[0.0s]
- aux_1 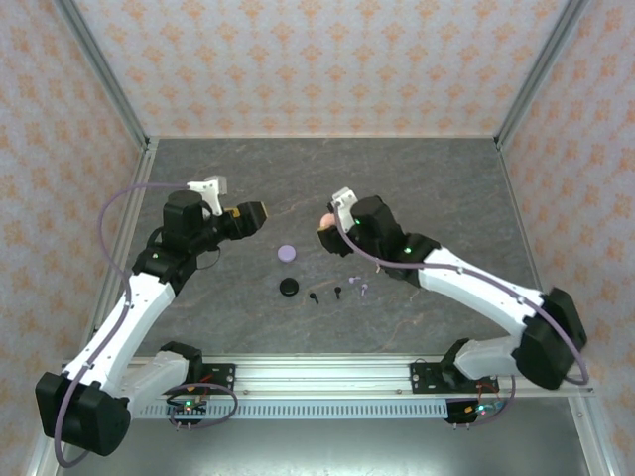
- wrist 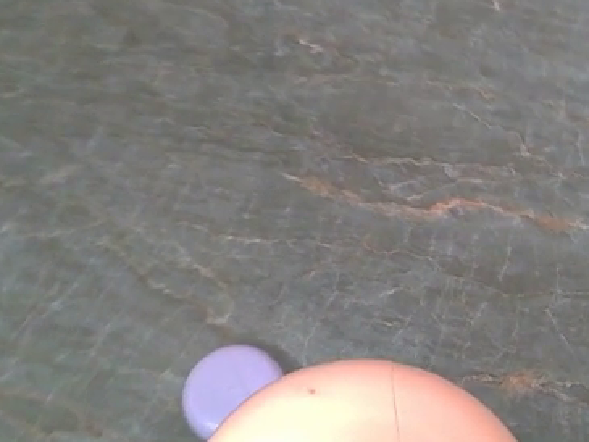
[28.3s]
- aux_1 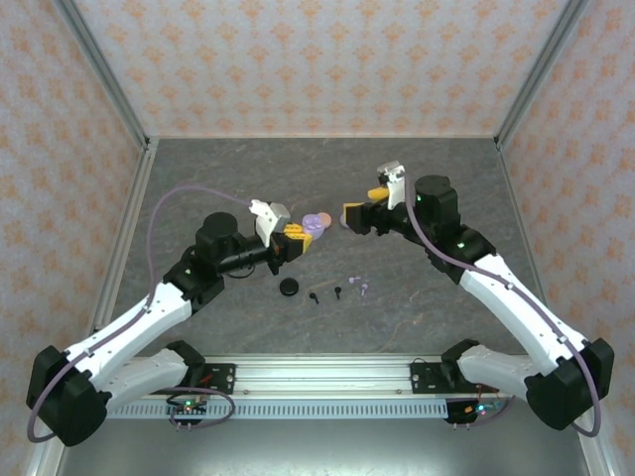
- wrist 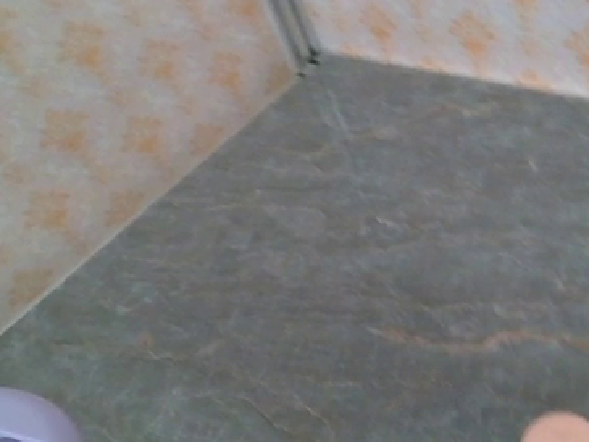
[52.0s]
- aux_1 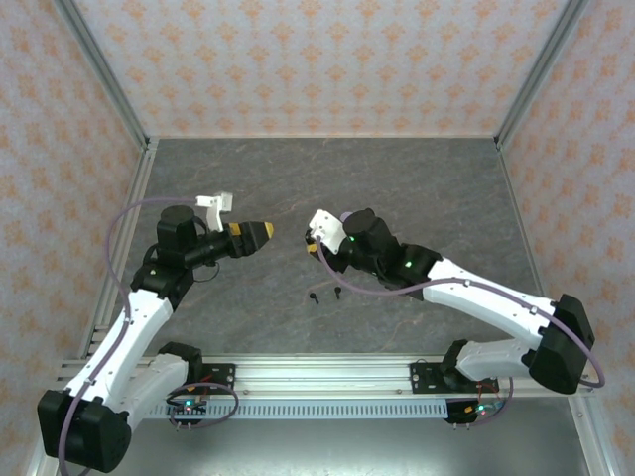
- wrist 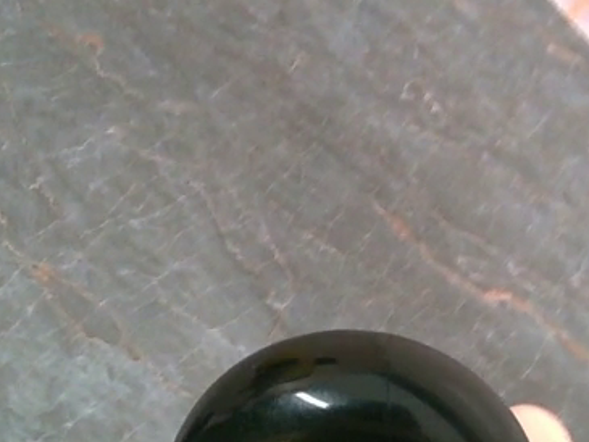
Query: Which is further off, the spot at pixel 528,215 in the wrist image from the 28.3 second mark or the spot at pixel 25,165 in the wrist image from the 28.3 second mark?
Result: Farther: the spot at pixel 25,165 in the wrist image from the 28.3 second mark
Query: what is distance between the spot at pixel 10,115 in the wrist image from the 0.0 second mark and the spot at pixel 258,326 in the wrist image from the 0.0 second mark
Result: Around 24.9 centimeters, point to point.
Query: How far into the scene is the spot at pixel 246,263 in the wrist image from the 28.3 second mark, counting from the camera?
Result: 60.8 centimeters.
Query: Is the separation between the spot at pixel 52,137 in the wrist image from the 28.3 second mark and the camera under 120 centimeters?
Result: yes
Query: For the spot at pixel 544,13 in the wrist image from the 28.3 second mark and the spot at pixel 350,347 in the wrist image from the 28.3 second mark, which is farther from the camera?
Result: Looks like the spot at pixel 544,13 in the wrist image from the 28.3 second mark.
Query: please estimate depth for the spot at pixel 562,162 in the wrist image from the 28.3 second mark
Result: 53.9 centimeters from the camera.
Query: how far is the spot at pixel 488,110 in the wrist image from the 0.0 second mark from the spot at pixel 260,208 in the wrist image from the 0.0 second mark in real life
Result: I get 15.9 centimeters.
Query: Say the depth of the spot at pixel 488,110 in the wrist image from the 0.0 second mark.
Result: Its depth is about 40.2 centimeters.
